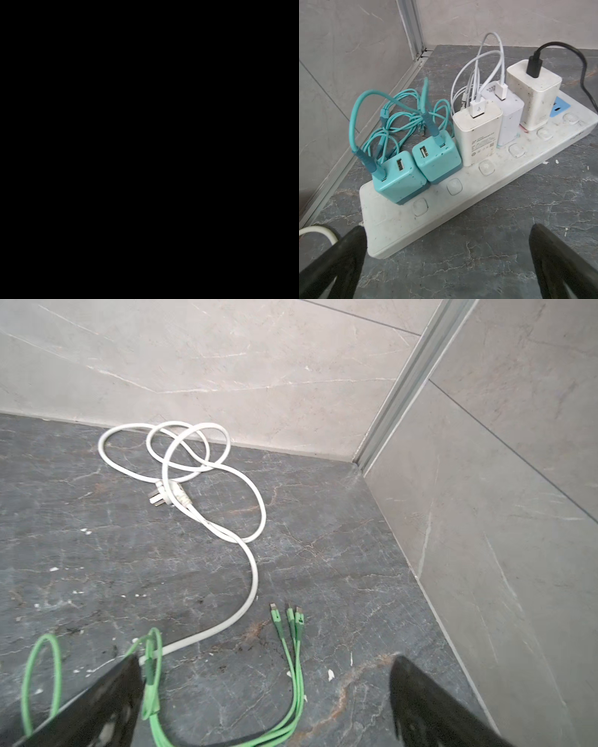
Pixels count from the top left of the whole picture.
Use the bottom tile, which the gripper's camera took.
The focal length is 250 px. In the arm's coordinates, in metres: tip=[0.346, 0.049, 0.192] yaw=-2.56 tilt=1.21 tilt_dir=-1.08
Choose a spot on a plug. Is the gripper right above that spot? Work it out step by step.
Plug: at (160, 495)
Going straight down, the gripper lands at: (218, 723)
Error right in the picture ≈ -0.112 m
Error up in the picture ≈ 0.233 m
Picture right, in the arm's axes = (cos(yaw), sin(yaw)) = (cos(-2.56), sin(-2.56)) = (-0.836, -0.549)
Picture up, in the arm's axes = (-sin(yaw), cos(yaw)) = (0.549, -0.836)
Move = error right × picture right + error up × picture up = -0.112 × (-0.836, -0.549) + 0.233 × (0.549, -0.836) = (0.222, -0.133) m
Goal = tip + move = (0.346, 0.049) + (0.222, -0.133) = (0.568, -0.084) m
Length of the move = √(0.222² + (-0.133)²) = 0.259 m
Lined up (within 0.02 m)? 0.259 ≥ 0.02, so no
